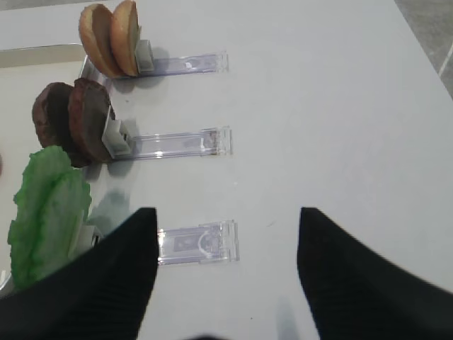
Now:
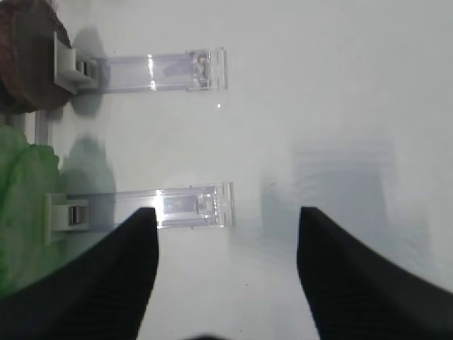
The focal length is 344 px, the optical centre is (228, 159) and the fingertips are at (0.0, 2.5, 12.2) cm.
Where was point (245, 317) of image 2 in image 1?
out of view
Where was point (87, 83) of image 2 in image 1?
[123, 150]
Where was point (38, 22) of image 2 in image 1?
[99, 99]
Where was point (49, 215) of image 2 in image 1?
[78, 232]
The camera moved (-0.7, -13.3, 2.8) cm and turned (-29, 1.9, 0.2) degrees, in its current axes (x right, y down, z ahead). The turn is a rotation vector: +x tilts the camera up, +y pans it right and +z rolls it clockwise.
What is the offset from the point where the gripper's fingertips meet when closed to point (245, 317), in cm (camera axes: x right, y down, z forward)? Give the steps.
Same point in image 1: out of view, so can't triangulate
Depth ≈ 29.3 cm
Right of the camera = (x - centre x) * depth / focal length = (245 - 228) * 29.3 / 344 = 1.4 cm
Down from the camera = (y - centre y) * depth / focal length = (317 - 159) * 29.3 / 344 = 13.5 cm
Offset = (right, down, depth) - fingertips = (1.4, 13.5, 29.3) - (0.0, 2.5, 12.2) = (1.4, 11.0, 17.1) cm
If I closed now, would that point be between the fingertips? no
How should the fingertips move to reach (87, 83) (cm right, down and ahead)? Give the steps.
Same point in image 1: (123, 150)
Lens distortion: small
With the camera's turn undone = (123, 150) rotated by (29, -1.9, -0.2) degrees = (92, -45)
Disparity in y = -45 - 83 = -128 px
Pixels from centre = -45 - 159 = -204 px
Depth = (focal length * move down - pixels from centre * move ahead) / disparity = (344 * (-13.3) - (-204) * 2.8) / (-128) = (-4575.2 - (-571.2)) / (-128) = -4004 / (-128) = 31.3 cm
Right of the camera ≈ -12.7 cm
Down from the camera ≈ -6.8 cm
Offset = (right, down, depth) - fingertips = (-12.7, -6.8, 31.3) - (0.0, 2.5, 12.2) = (-12.7, -9.3, 19.1) cm
If I closed now, would that point be between the fingertips? no
